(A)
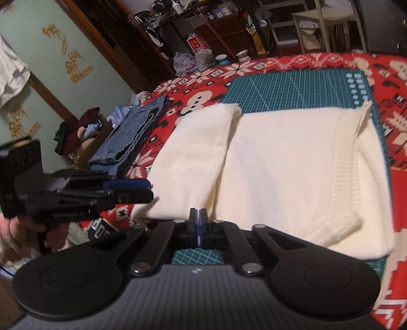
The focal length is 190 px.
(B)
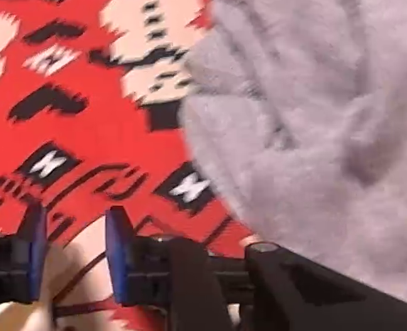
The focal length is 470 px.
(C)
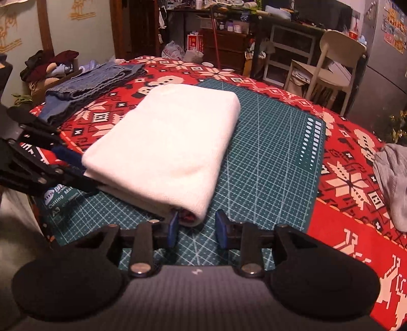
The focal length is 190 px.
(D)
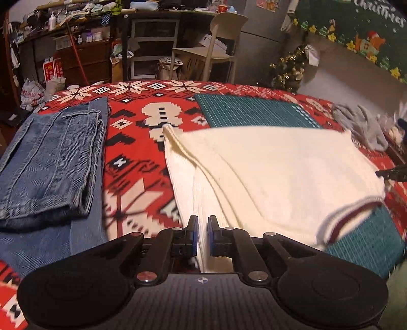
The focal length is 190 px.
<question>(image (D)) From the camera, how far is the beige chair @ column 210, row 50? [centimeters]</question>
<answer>93.3</answer>
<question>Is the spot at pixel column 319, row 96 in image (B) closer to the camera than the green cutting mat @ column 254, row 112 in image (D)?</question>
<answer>Yes.</answer>
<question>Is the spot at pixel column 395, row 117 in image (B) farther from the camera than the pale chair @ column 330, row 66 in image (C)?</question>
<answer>No.</answer>
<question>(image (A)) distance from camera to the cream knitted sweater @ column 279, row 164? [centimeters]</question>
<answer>20.7</answer>
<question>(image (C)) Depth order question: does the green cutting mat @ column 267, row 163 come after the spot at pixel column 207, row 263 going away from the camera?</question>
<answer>Yes.</answer>
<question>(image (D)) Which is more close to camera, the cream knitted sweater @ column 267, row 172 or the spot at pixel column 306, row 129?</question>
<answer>cream knitted sweater @ column 267, row 172</answer>
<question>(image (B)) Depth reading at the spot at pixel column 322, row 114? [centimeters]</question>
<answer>16.0</answer>
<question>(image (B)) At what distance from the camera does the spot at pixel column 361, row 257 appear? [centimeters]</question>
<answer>15.4</answer>
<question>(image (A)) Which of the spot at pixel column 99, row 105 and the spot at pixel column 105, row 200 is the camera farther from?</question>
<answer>spot at pixel column 99, row 105</answer>
